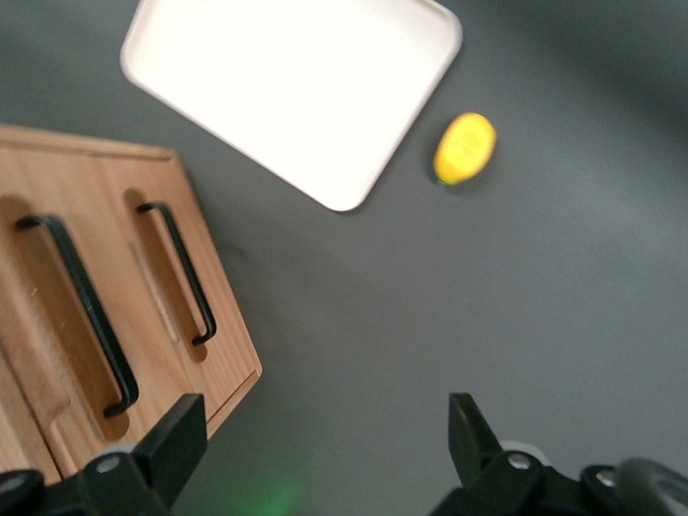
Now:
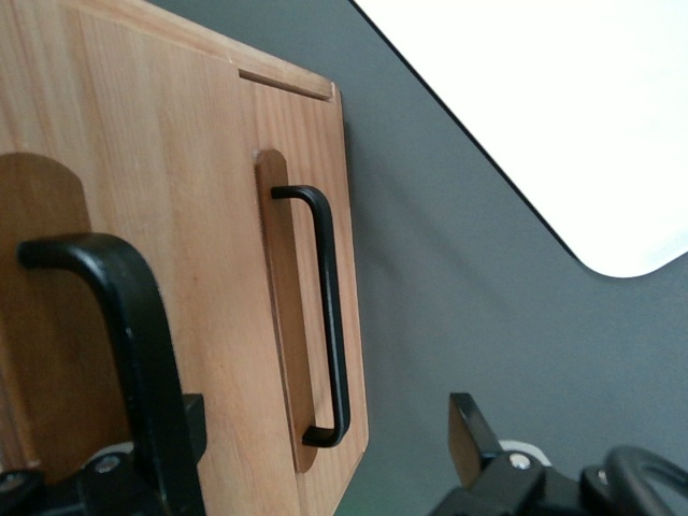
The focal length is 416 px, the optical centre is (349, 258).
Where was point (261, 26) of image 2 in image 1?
[121, 127]
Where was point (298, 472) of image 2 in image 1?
[194, 362]
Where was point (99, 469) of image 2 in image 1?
on the gripper
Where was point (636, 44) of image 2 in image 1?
[313, 93]
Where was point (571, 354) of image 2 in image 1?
[349, 263]
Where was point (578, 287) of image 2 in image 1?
[337, 224]
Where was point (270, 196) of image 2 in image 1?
[137, 211]
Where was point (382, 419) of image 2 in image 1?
[266, 351]
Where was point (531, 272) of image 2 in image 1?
[312, 224]
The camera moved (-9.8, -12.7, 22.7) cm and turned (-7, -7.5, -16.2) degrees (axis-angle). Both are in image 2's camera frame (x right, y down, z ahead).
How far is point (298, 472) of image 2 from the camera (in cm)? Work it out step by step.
Same point in image 1: (194, 362)
Lens distortion: small
With the camera's turn undone = (194, 362) rotated by (7, 7.5, 16.2) degrees = (241, 270)
Parallax in y = 270 - 472 = -202 px
Pixels from centre = 270 - 258 = 12 px
Depth = (focal length · move down - pixels from centre · move ahead) / parallax = (416 · (-12.7) - 12 · 22.7) / (-202) = (-5283.2 - 272.4) / (-202) = -5555.6 / (-202) = 27.5 cm
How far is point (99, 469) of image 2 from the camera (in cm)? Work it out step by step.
Same point in image 1: it moves with the camera, so can't triangulate
Estimated depth ≈ 9.7 cm
